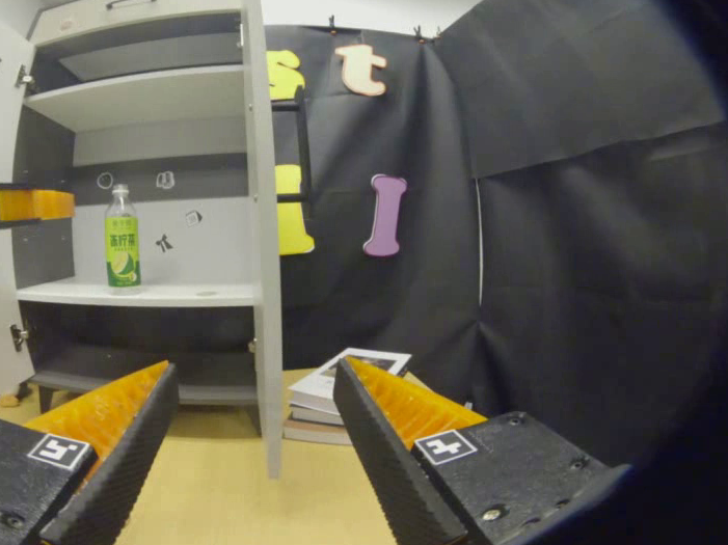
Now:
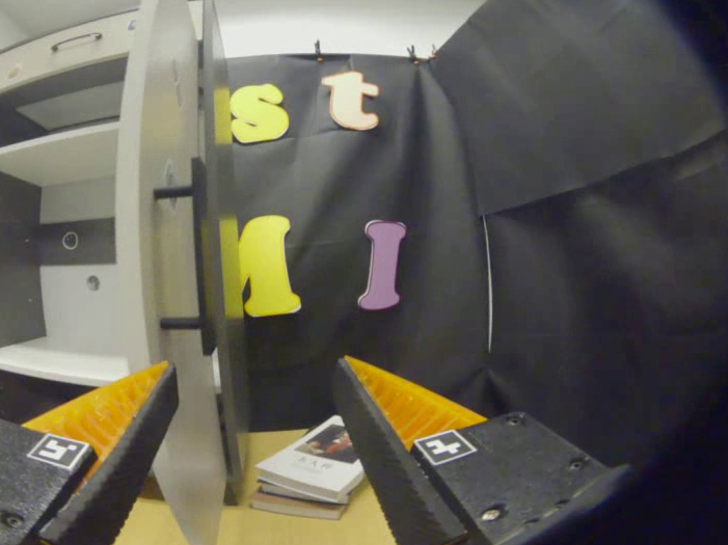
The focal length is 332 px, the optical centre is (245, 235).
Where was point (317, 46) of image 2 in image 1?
[331, 20]
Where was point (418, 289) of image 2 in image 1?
[416, 240]
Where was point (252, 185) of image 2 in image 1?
hidden
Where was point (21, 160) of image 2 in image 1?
[62, 105]
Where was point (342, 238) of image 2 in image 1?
[350, 188]
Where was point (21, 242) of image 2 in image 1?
[57, 182]
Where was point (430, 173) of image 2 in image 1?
[429, 138]
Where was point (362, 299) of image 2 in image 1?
[367, 245]
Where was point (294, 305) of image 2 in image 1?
[308, 246]
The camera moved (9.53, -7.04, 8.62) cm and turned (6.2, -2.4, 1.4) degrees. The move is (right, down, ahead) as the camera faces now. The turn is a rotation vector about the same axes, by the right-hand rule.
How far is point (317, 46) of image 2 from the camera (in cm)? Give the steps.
Same point in image 1: (331, 20)
Lens distortion: too large to triangulate
Depth ≈ 104.6 cm
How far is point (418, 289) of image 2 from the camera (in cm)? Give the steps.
Same point in image 1: (416, 240)
Lens distortion: too large to triangulate
Depth ≈ 86.9 cm
